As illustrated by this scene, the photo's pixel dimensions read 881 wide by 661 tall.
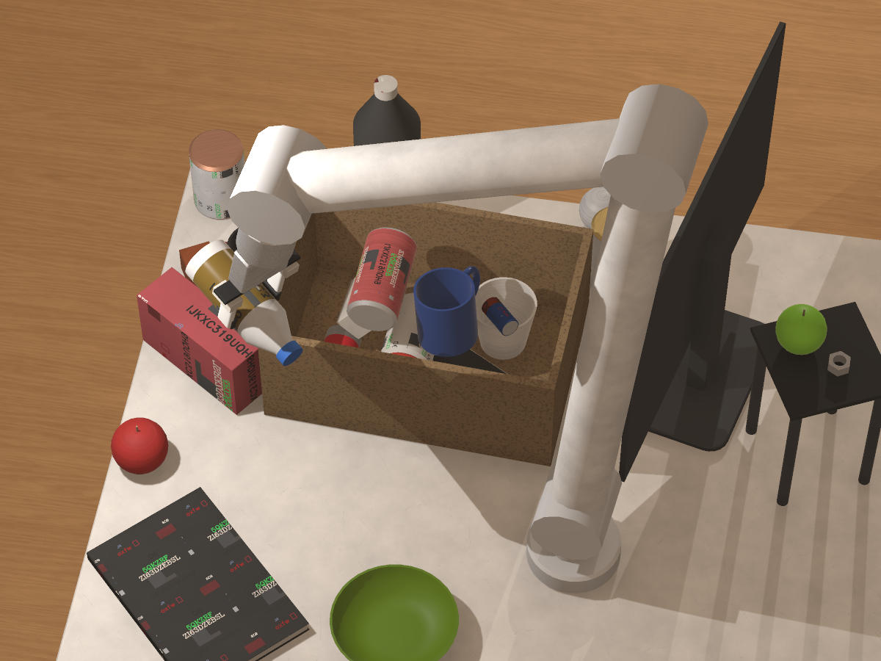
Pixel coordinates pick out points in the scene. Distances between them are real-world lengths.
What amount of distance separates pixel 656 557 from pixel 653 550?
0.038 ft

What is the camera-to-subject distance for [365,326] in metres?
3.737

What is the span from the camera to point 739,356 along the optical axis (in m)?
3.850

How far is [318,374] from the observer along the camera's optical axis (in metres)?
3.706

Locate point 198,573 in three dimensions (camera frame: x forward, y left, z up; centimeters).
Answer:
(364.6, 30.1, -30.3)

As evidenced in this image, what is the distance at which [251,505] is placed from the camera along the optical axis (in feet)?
12.220

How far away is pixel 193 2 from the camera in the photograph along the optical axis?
5246 millimetres

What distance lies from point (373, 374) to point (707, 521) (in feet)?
1.520

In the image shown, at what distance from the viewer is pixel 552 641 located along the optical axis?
360.5cm

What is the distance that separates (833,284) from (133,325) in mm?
1360

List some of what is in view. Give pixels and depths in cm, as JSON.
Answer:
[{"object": "bottle", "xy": [255, 309], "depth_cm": 342.7}, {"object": "book", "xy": [197, 586], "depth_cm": 363.5}]

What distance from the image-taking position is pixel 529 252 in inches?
150.40

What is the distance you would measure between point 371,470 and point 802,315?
0.596m

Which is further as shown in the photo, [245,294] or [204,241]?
[204,241]

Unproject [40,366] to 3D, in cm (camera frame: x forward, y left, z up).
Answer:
(476.7, 65.1, -5.8)

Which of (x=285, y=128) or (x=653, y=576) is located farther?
(x=653, y=576)

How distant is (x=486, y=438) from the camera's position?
373.7 centimetres

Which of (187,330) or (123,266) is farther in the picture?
(123,266)
